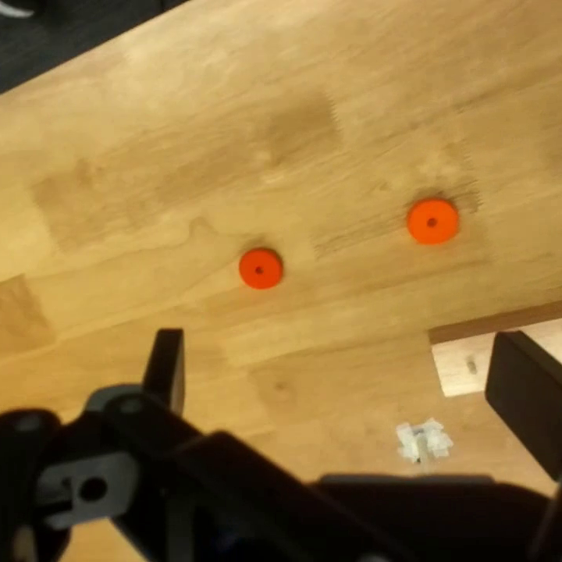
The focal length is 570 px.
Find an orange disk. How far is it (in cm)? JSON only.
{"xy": [259, 262], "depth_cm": 48.0}
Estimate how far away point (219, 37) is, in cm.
42.6
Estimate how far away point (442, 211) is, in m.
0.436
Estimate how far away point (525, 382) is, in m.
0.141
